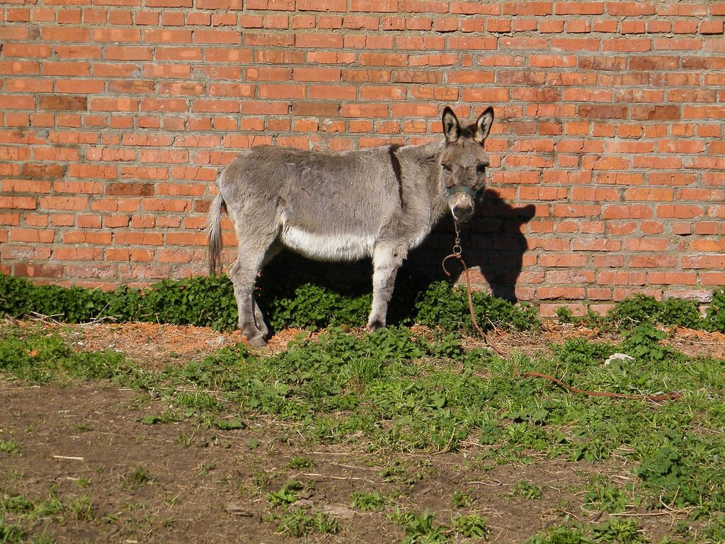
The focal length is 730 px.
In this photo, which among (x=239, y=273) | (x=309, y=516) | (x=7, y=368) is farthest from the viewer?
(x=239, y=273)

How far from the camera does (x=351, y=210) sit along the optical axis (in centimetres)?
595

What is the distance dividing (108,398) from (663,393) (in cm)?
353

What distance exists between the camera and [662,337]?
5945 millimetres

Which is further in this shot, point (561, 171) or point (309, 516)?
point (561, 171)

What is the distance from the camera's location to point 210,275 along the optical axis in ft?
20.7

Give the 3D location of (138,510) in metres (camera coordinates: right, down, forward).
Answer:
(-0.99, 1.05, 3.20)

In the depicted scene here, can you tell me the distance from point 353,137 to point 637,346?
2.95m

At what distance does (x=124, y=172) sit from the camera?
6398 millimetres

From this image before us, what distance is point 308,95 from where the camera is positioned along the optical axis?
6.38 m

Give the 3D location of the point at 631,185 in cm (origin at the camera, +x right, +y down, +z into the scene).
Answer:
(241, -78, 651)

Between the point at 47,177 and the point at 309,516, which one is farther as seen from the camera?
the point at 47,177

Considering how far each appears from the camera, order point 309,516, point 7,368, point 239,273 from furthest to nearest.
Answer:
point 239,273 → point 7,368 → point 309,516

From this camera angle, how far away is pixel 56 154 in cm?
637

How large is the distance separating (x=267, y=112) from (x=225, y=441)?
11.0 feet

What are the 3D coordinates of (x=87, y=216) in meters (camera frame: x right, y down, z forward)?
(-2.44, -0.49, 6.43)

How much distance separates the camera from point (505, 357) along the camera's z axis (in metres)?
5.66

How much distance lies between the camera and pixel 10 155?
20.9ft

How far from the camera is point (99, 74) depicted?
6312 mm

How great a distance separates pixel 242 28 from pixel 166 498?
171 inches

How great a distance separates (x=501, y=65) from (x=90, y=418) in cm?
446

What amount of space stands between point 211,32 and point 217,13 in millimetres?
178

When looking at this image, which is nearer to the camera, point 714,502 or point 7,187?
point 714,502
